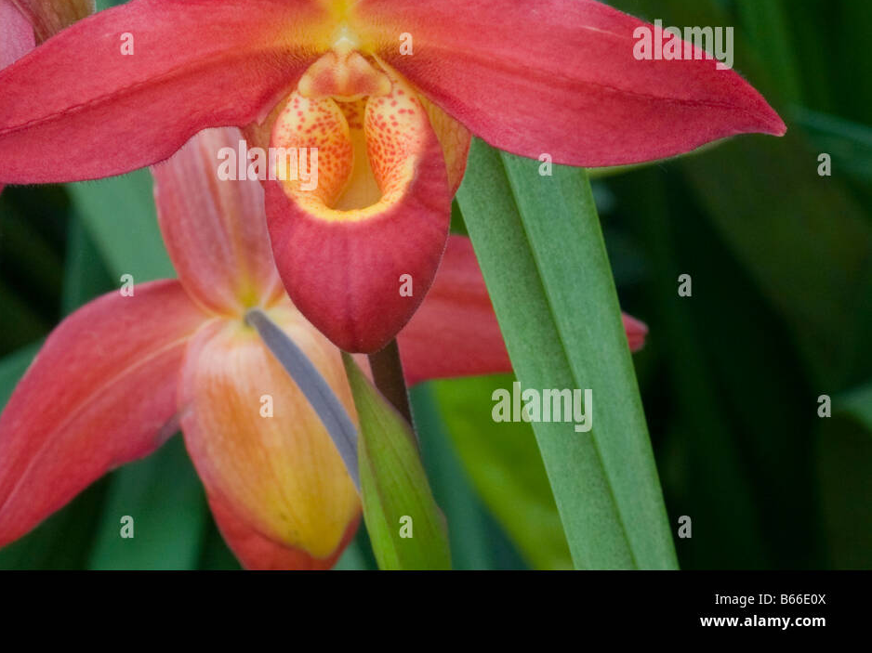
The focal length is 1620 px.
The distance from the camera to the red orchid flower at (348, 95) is 17.4 centimeters.
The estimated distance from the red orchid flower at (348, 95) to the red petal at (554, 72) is 2.3 centimeters.
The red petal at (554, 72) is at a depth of 16.4 centimeters.
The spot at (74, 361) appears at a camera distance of 21.3 centimeters.
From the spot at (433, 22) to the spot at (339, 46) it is 1.1 centimeters.
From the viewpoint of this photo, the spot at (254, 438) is 20.8 centimeters away.
